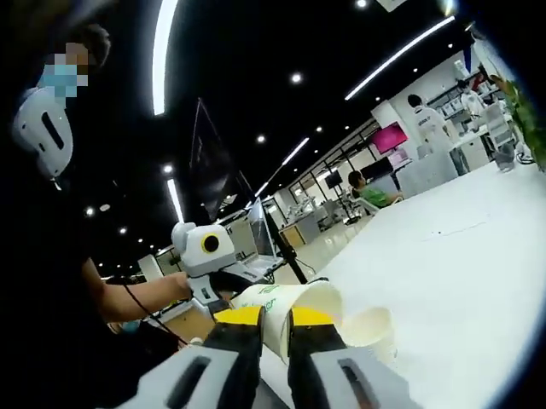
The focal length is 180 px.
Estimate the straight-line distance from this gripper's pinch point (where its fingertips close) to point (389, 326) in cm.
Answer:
15.1

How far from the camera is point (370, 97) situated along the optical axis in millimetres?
3405

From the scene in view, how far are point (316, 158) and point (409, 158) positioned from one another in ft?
12.196

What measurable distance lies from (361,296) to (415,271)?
16.3 cm

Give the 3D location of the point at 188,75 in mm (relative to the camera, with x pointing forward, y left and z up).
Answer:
(1385, 956, 1622)

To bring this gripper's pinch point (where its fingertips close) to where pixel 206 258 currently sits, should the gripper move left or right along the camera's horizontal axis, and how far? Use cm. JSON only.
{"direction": "left", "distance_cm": 10.1}

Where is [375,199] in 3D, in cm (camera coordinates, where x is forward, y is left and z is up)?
(178.6, -115.5, 20.5)

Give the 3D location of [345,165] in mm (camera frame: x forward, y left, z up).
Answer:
(5307, -2349, 1691)

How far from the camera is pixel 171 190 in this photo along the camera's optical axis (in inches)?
117.36

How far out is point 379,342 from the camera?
0.146m

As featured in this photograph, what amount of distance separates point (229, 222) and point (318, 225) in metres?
2.733

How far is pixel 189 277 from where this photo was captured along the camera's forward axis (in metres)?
0.230

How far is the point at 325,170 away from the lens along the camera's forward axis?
216.46 inches

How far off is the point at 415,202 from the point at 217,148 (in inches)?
40.80

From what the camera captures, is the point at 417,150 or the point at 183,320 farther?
the point at 417,150

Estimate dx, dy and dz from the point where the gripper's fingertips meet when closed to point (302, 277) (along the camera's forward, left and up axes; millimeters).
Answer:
(681, -126, -226)

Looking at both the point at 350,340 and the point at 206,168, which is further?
the point at 206,168

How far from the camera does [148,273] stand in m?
4.771

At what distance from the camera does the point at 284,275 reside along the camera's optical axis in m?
3.473

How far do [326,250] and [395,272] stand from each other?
11.060ft

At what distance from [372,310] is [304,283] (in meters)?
0.624

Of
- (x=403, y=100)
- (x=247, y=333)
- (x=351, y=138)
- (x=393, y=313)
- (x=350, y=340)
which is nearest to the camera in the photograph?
(x=247, y=333)

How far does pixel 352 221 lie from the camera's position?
4.536 m

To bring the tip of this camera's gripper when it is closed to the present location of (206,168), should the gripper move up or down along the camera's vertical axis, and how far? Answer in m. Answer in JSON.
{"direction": "up", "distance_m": 0.278}

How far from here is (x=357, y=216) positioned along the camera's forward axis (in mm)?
4513

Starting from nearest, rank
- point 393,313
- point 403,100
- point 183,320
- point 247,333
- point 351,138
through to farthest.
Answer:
point 247,333 → point 393,313 → point 183,320 → point 403,100 → point 351,138

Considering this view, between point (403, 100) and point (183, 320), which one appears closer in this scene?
point (183, 320)
